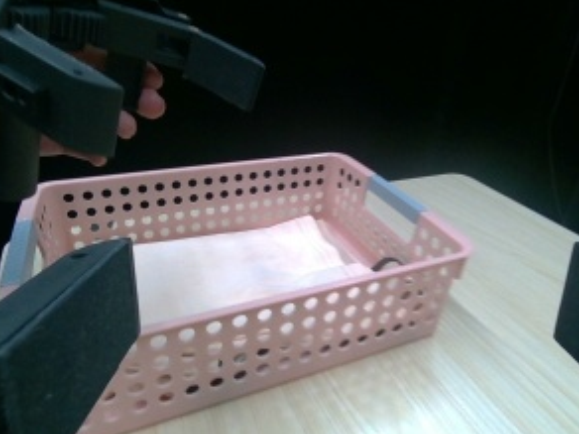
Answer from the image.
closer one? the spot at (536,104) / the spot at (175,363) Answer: spot at (175,363)
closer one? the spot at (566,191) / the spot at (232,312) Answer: spot at (232,312)
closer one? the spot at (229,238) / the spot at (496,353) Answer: spot at (496,353)
